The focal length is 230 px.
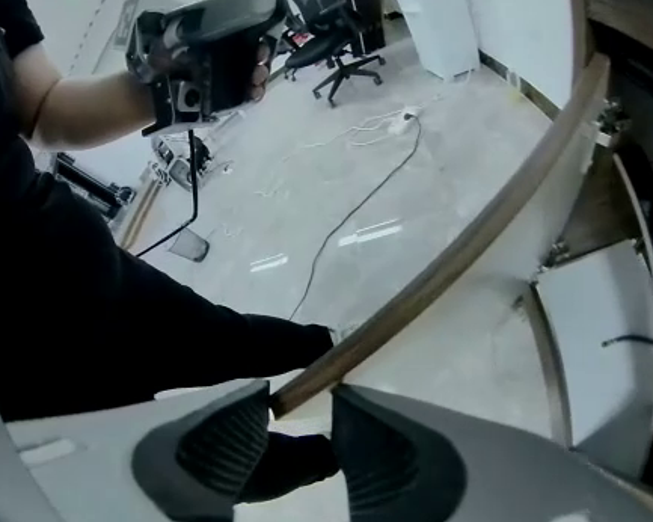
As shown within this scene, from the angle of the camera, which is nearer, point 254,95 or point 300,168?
point 254,95

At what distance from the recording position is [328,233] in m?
1.074

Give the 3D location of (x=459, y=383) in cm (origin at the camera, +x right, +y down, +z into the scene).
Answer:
(39.5, 35.1, 57.1)

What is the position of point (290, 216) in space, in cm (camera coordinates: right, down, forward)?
(-20.2, -25.3, 125.8)

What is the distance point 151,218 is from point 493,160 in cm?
419.7

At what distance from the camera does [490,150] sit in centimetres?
83.2

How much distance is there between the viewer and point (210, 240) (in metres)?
1.628

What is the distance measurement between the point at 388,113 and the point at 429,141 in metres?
0.403

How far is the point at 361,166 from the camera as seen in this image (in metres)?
1.157

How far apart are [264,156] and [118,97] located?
1.772 m

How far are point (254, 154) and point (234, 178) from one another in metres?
0.286

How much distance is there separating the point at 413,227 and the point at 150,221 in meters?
3.878

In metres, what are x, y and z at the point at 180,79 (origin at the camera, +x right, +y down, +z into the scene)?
(-0.133, -0.177, 0.156)

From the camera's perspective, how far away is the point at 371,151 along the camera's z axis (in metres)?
1.167

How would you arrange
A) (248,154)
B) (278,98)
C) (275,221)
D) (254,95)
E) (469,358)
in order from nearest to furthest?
(254,95)
(469,358)
(275,221)
(248,154)
(278,98)

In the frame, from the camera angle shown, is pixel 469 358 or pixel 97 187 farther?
pixel 97 187

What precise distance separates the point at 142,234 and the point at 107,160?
7.567 ft

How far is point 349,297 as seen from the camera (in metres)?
0.876

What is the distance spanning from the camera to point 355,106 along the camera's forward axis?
1.459m

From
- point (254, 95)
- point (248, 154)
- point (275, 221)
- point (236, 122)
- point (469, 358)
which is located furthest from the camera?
point (236, 122)

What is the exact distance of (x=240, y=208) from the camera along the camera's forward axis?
5.191ft

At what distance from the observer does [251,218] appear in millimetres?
1457

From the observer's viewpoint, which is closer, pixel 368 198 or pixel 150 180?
pixel 368 198
